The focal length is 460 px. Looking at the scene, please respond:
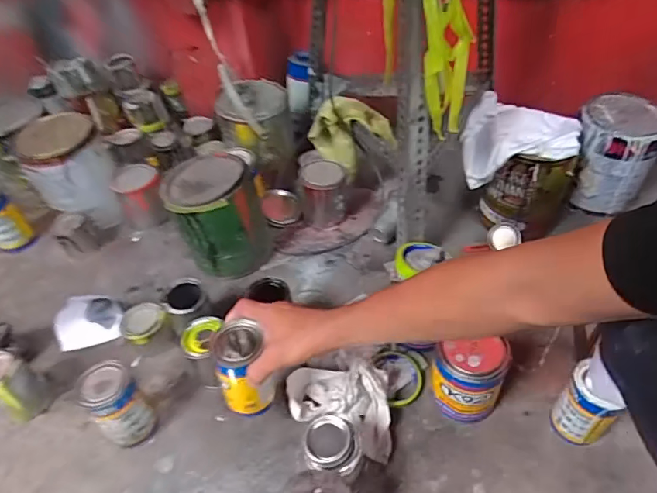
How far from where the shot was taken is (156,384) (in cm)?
83.2

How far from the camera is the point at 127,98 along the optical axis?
4.428 ft

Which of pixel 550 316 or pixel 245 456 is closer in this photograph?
pixel 550 316

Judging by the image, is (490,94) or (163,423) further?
(490,94)

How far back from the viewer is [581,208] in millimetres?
1014

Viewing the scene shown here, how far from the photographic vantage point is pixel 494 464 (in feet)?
2.155

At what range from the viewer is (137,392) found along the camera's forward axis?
0.689m

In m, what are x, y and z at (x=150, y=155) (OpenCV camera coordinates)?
(-0.467, -0.241, 1.252)

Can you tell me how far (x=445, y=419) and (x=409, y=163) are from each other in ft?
1.405

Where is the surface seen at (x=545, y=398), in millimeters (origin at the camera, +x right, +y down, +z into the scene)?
(343, 241, 704)

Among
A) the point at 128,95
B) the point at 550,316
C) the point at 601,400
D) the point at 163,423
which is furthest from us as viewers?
the point at 128,95

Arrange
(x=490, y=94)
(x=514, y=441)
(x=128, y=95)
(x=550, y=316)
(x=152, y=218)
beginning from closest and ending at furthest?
1. (x=550, y=316)
2. (x=514, y=441)
3. (x=490, y=94)
4. (x=152, y=218)
5. (x=128, y=95)

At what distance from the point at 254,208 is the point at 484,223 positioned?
20.35 inches

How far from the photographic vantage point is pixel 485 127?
96.5cm

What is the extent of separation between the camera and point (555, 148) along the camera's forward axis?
2.754 ft

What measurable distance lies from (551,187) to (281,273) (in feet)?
1.850

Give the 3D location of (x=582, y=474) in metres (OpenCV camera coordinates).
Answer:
(0.362, 0.324, 0.631)

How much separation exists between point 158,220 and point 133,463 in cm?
54.9

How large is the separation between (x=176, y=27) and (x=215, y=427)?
925mm

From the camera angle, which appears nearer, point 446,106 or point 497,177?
point 446,106

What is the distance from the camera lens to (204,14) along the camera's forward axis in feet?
3.356

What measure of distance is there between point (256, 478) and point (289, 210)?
622 millimetres

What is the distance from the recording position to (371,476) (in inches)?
25.85
